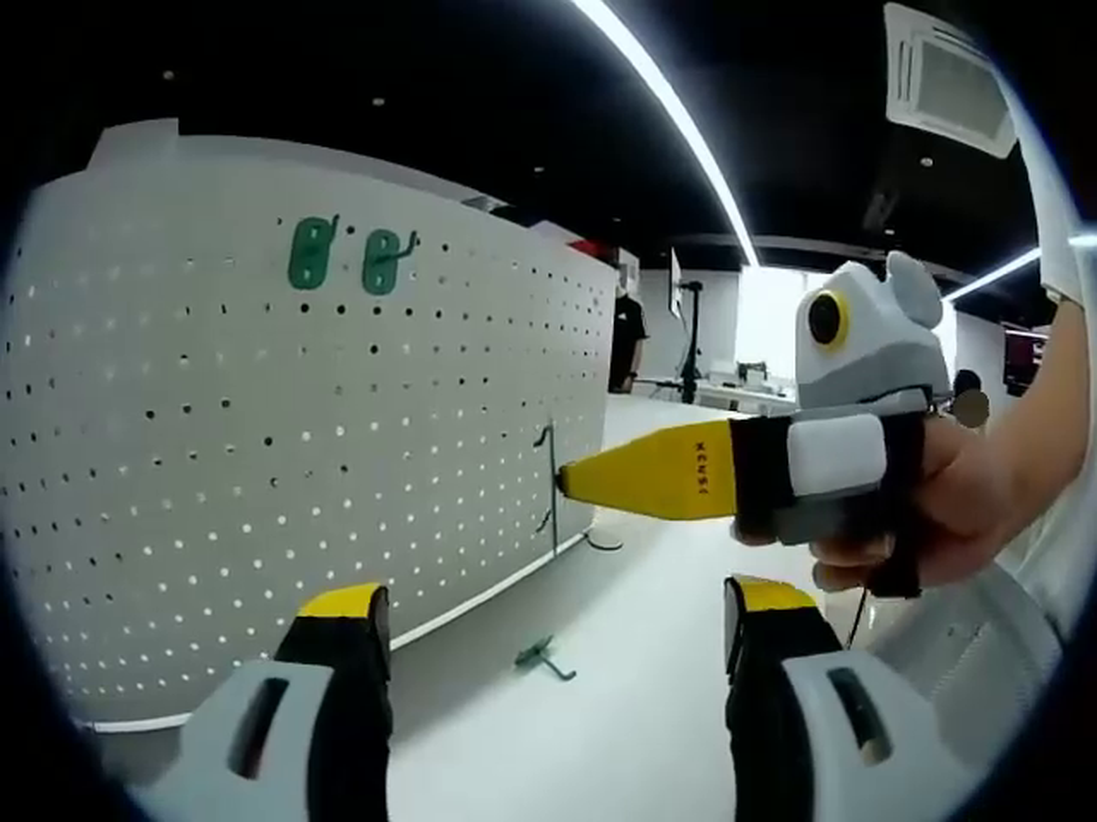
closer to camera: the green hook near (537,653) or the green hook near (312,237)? The green hook near (312,237) is in front.
